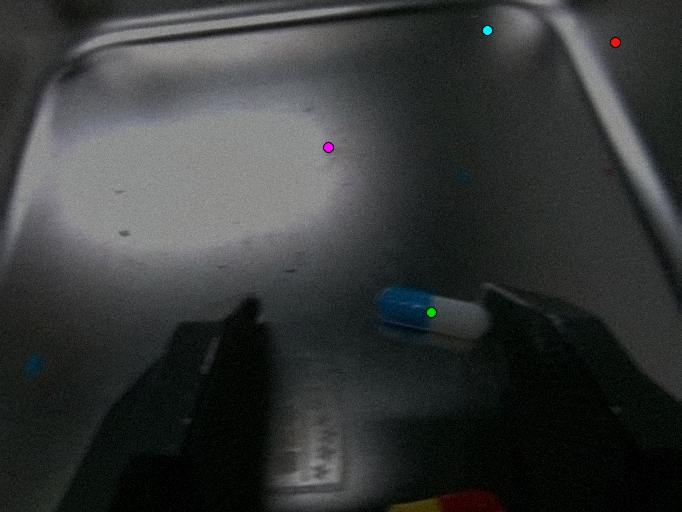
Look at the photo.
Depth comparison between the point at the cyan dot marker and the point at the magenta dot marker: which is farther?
The point at the cyan dot marker
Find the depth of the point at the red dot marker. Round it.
13 cm
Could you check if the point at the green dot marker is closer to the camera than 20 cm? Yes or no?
Yes
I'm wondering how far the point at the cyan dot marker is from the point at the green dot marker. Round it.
10 cm
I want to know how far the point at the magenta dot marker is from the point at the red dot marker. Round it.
8 cm
